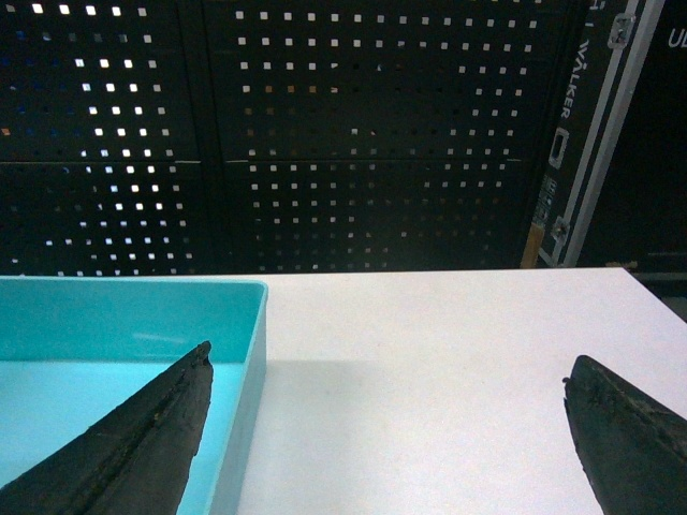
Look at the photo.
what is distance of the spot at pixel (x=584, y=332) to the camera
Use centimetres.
50.8 cm
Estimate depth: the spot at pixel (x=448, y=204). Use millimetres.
859 mm
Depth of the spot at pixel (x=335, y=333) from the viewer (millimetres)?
493 mm
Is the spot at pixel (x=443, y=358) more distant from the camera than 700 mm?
no
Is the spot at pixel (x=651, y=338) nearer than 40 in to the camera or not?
yes
